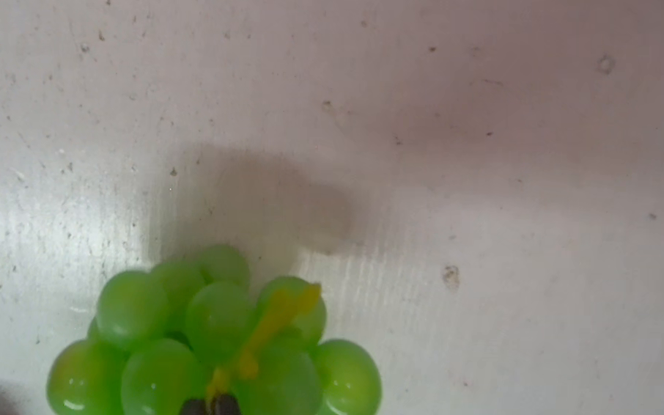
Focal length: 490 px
(1) What depth does the camera see the spot at (2,77) at?
A. 2.9 inches
B. 5.1 inches
Solution: B.
(2) What depth does the camera see the spot at (662,364) at?
A. 4.4 inches
B. 7.4 inches
C. 2.6 inches
Solution: B.
(3) What depth does the camera see the spot at (171,149) at?
A. 11.9 inches
B. 5.7 inches
Solution: B.
(4) What depth does the camera see the spot at (572,160) at?
A. 34.1 inches
B. 11.1 inches
C. 6.4 inches
D. 19.5 inches
Solution: C.
(5) What depth does the camera see the spot at (620,410) at?
A. 31.6 inches
B. 15.5 inches
C. 7.6 inches
D. 3.7 inches
Solution: C.
(6) What depth does the camera see the spot at (254,337) at?
A. 7.7 inches
B. 2.7 inches
C. 13.1 inches
D. 4.5 inches
Solution: D.
(7) For the log: distance between the spot at (36,63) and the spot at (171,149)?
A. 3.9 inches
B. 16.0 inches
C. 7.8 inches
D. 1.9 inches
Solution: D.
